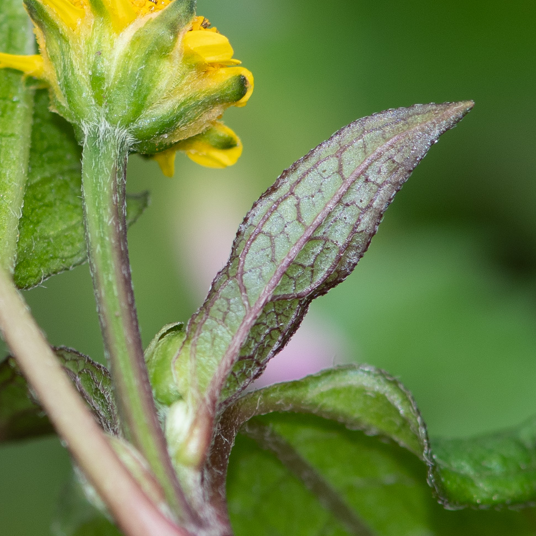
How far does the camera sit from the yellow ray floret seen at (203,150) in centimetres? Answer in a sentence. It's about 5.1 centimetres away.
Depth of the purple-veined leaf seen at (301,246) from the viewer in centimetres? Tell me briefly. Maybe 4.3 centimetres.
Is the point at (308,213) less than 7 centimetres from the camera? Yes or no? yes
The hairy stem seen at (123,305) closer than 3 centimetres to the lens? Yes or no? no
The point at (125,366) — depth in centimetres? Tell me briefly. Around 4.0 centimetres.
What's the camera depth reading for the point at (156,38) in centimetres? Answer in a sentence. I'd say 4.5 centimetres.
